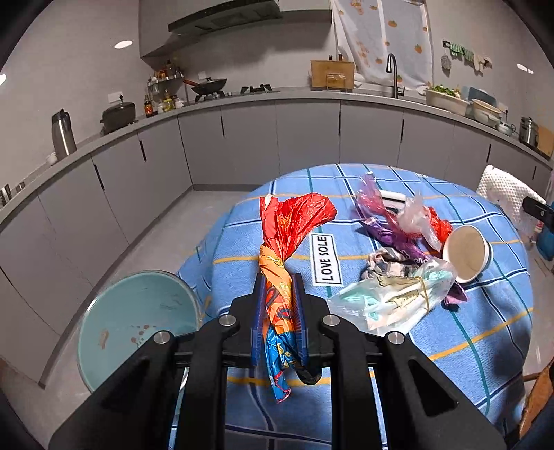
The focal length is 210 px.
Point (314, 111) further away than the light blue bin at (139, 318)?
Yes
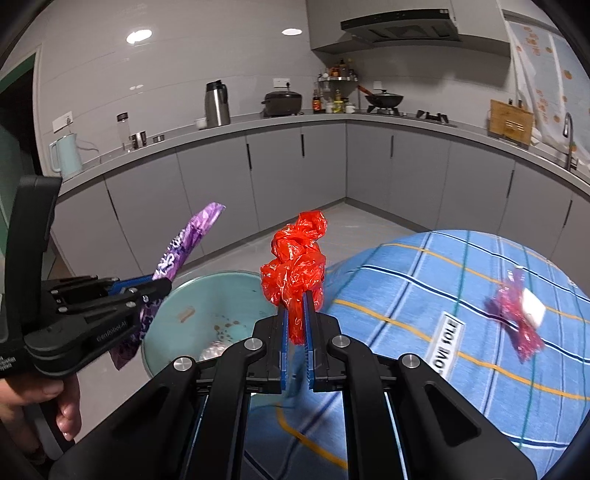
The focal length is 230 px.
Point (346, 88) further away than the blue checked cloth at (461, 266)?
Yes
